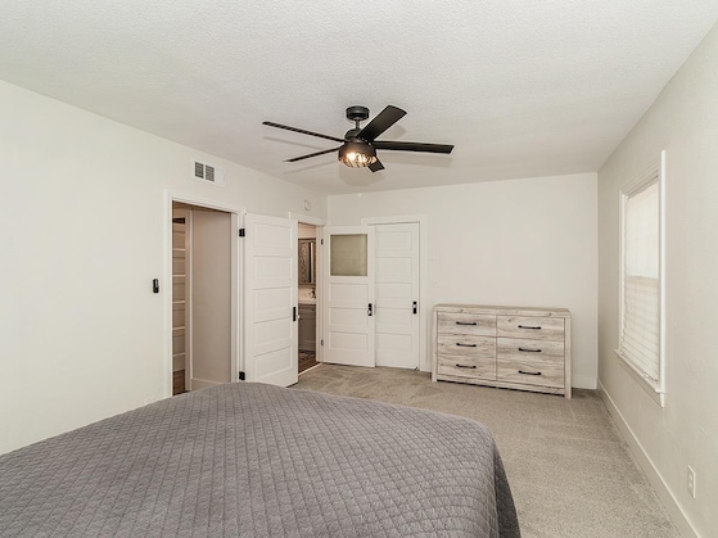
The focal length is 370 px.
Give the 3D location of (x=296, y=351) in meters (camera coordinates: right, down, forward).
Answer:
(-0.80, 1.05, 4.73)

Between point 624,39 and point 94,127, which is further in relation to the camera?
point 94,127

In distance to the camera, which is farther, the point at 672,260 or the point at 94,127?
the point at 94,127

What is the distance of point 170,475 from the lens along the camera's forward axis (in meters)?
1.33

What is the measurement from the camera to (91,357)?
8.89ft

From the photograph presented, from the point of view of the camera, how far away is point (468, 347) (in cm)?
449

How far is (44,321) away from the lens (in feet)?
8.01

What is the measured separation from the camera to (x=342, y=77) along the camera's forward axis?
2164 millimetres

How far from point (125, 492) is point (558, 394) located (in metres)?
4.25

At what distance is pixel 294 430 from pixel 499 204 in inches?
161

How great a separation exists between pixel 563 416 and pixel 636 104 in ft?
9.18

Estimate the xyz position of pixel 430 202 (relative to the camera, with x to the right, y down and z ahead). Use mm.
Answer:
(1019, -942, 5147)

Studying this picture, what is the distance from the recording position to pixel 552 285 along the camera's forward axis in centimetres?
454

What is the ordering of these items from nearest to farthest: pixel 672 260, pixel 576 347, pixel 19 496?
pixel 19 496, pixel 672 260, pixel 576 347

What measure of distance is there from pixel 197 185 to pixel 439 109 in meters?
2.36

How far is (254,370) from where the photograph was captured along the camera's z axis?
414 cm

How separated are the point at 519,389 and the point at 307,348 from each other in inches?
138

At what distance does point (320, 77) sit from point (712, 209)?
212cm

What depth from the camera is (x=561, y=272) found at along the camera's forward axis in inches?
177

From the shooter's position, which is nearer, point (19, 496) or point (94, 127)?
point (19, 496)

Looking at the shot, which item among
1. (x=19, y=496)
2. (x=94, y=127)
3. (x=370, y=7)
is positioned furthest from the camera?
(x=94, y=127)

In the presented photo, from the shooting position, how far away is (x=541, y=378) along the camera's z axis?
4156 millimetres

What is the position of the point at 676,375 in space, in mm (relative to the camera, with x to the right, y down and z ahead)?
(1815, 609, 2043)
